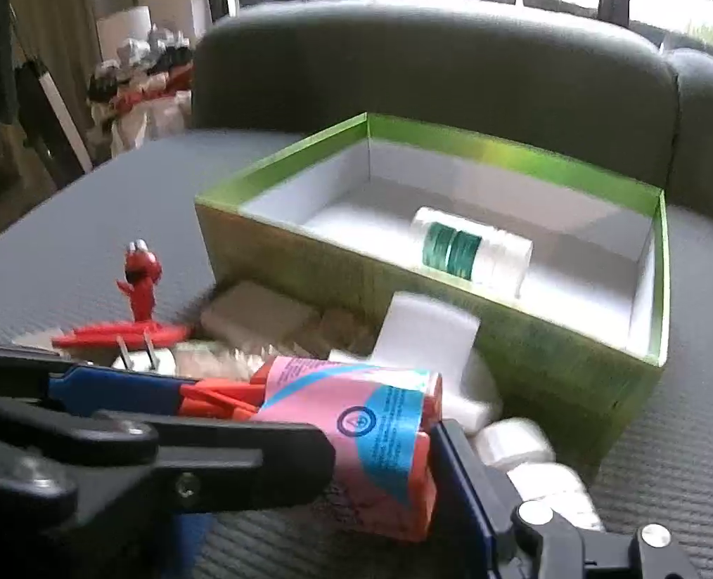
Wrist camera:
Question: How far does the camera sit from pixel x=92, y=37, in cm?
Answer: Roughly 107.8 cm.

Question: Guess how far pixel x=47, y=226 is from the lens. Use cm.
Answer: Roughly 39.4 cm.

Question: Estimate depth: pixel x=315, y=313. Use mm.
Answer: Roughly 239 mm.

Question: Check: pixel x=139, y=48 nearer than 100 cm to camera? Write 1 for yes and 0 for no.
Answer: 1

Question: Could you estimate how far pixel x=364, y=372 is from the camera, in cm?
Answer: Roughly 11.6 cm.

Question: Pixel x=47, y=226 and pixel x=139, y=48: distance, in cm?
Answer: Roughly 49.5 cm.

